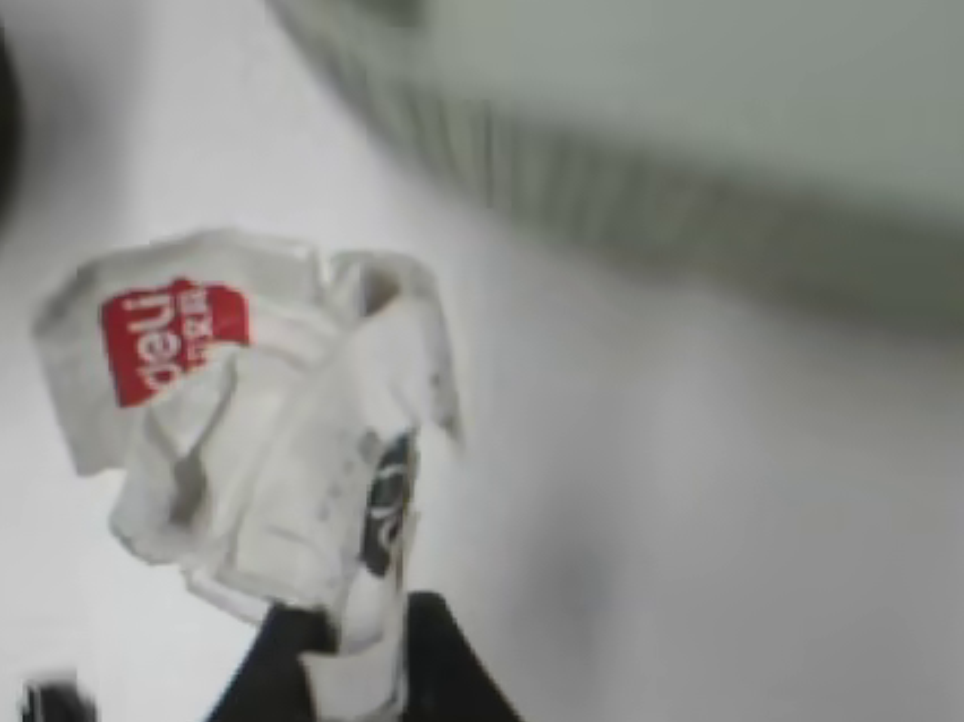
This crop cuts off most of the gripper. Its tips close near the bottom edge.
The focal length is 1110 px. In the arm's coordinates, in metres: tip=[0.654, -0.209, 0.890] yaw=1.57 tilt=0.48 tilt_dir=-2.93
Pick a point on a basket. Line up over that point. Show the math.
Basket: pixel (729, 112)
Going straight down, the gripper lands at: (408, 599)
Error right in the image ≈ 0.063 m
Error up in the image ≈ 0.094 m
Image right, in the arm's axes = (cos(yaw), sin(yaw)) = (cos(1.57), sin(1.57)) = (0.001, 1.000)
Image up, in the arm's axes = (-sin(yaw), cos(yaw)) = (-1.000, 0.001)
Move = error right · image right + error up · image up = 0.063 · (0.001, 1.000) + 0.094 · (-1.000, 0.001) = (-0.094, 0.063) m
Goal = tip + move = (0.654, -0.209) + (-0.094, 0.063) = (0.560, -0.146) m
Distance to move = √((-0.094)² + 0.063²) = 0.113 m
Lined up before moving (within 0.02 m)? 0.113 ≥ 0.02, so no
